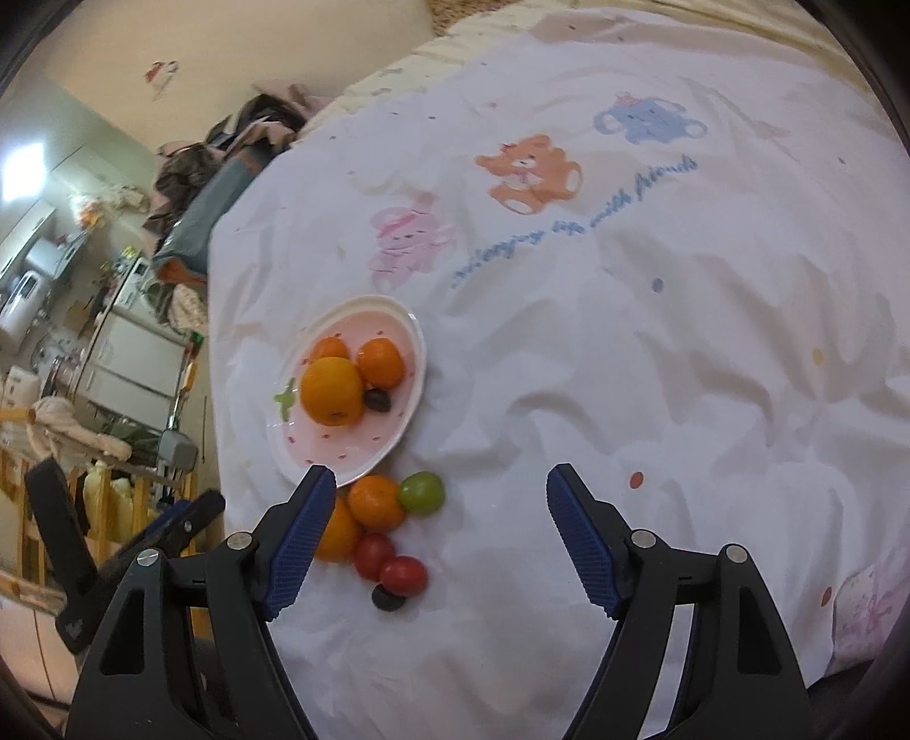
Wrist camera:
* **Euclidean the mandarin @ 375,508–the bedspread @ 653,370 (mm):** 213
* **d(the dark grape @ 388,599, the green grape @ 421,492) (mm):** 84
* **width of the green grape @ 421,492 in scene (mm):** 34
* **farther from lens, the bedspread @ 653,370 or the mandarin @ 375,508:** mandarin
